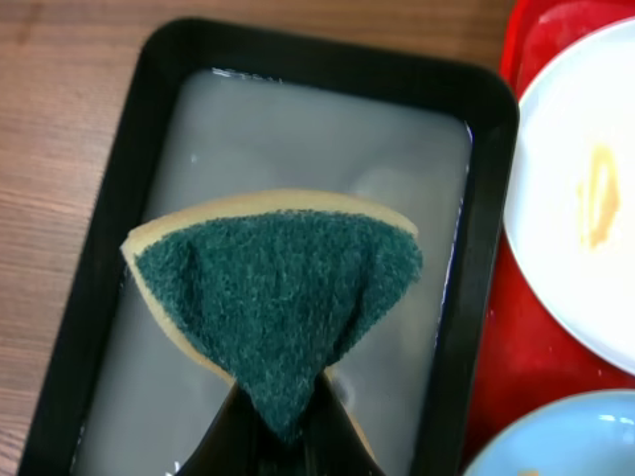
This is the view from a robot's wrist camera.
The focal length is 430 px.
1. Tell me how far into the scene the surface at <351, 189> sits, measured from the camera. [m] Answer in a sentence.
In this image, the depth of the surface at <351, 189> is roughly 0.238 m.
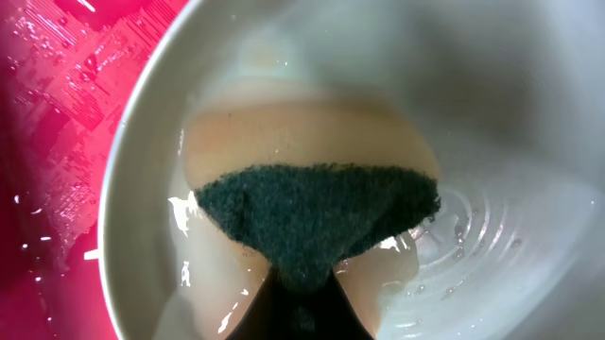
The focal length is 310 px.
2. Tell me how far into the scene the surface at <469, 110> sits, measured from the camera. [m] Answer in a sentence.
In this image, the depth of the surface at <469, 110> is roughly 0.091 m.
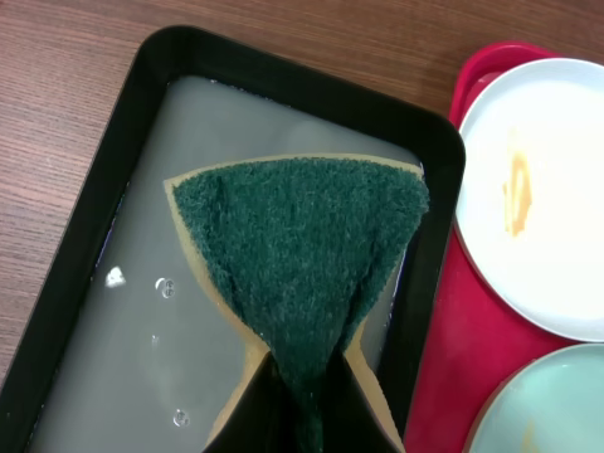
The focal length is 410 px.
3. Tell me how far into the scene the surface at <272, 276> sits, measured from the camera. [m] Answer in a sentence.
In this image, the depth of the surface at <272, 276> is roughly 0.087 m.
